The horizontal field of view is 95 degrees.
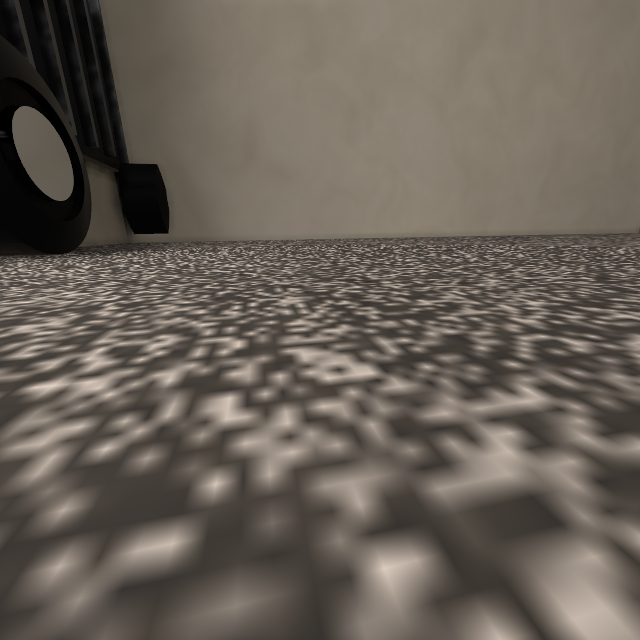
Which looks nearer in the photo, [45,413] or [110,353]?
[45,413]

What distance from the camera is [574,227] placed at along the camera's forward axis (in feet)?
9.003

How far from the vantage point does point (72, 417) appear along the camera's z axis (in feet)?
0.327

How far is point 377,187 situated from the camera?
2267mm

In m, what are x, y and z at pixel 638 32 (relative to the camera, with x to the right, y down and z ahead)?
(2.576, -2.326, 2.339)

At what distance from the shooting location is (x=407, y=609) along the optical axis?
0.158ft

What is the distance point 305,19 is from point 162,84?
3.318 feet

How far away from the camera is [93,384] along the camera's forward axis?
12.1 centimetres

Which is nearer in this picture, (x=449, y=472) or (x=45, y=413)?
(x=449, y=472)

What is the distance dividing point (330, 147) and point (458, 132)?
104.6 centimetres

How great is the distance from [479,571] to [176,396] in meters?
0.104

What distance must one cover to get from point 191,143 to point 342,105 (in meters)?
1.083

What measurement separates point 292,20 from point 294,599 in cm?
268.4

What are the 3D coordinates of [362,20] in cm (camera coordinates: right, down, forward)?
(28.5, -200.6, 193.6)

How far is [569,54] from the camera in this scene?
227.7 centimetres

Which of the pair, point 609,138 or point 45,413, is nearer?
point 45,413

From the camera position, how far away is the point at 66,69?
138.7cm

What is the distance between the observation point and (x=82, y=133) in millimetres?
1481

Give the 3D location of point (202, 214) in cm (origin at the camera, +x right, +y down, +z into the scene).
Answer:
(-84.2, -75.6, 207.1)

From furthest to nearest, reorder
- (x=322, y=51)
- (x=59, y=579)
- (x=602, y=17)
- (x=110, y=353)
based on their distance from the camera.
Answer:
(x=602, y=17) > (x=322, y=51) > (x=110, y=353) > (x=59, y=579)

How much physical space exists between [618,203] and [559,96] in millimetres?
1221

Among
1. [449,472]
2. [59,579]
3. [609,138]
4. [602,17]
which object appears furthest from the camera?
[609,138]

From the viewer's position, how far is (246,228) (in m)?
2.157
